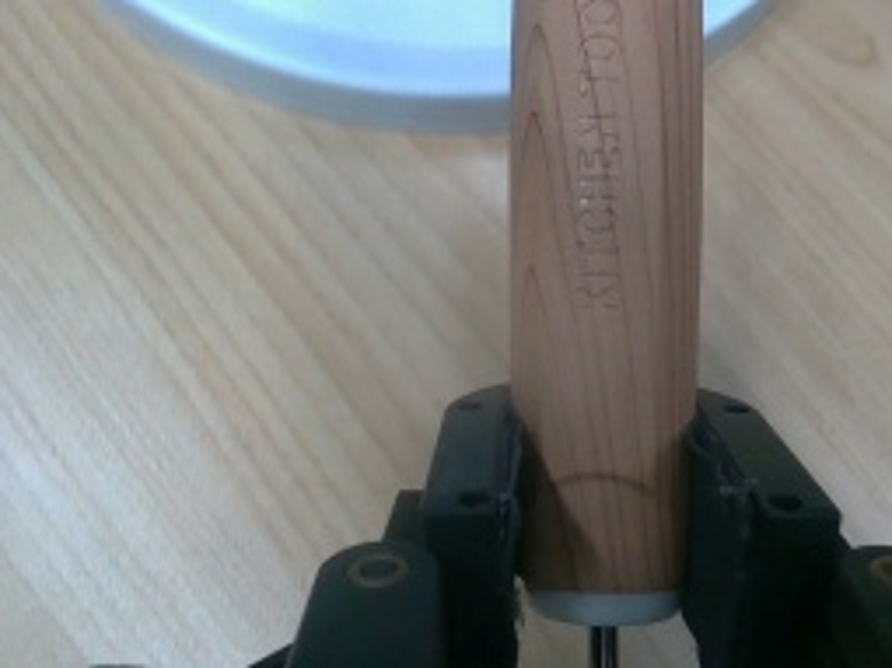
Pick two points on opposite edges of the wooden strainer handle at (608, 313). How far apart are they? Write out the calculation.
Physical span ≈ 2.3 cm
Edges: (512, 313), (697, 313)
Span in pixels = 697 − 512 = 185 px
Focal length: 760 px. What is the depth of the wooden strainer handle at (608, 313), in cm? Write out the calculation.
Distance = focal length × physical span / span in pixels = 760 × 2.3 / 185 = 9.4 cm
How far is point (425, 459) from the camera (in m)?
0.15
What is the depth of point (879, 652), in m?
0.06
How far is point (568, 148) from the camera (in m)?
0.09
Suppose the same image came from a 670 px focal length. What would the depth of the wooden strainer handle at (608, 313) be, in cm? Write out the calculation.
Distance = focal length × physical span / span in pixels = 670 × 2.3 / 185 = 8.3 cm
